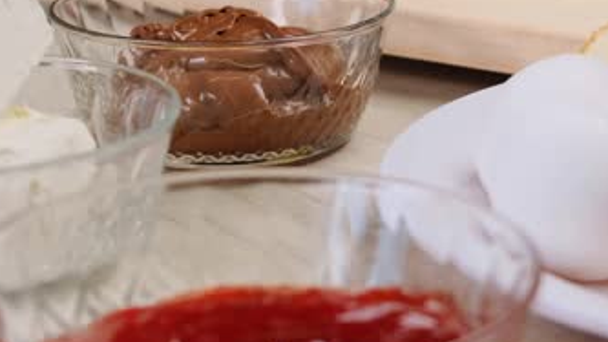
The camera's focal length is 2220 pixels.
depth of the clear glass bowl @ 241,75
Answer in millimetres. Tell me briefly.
From the lens, the clear glass bowl @ 241,75 is about 683mm away.
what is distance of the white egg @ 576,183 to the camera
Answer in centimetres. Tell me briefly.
The camera is separated from the white egg @ 576,183 by 58.6cm.
